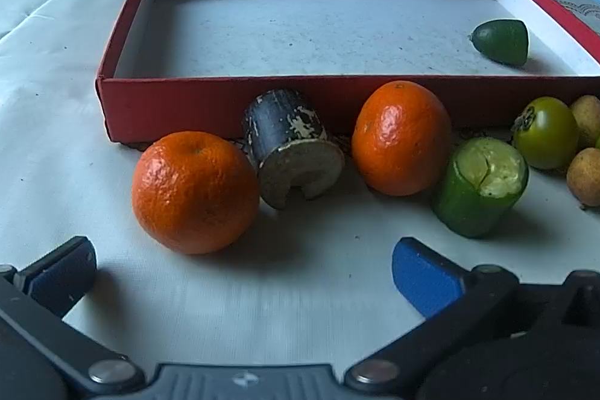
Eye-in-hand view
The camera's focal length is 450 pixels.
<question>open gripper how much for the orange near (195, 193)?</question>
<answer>1.7 inches</answer>
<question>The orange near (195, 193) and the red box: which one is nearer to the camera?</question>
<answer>the orange</answer>
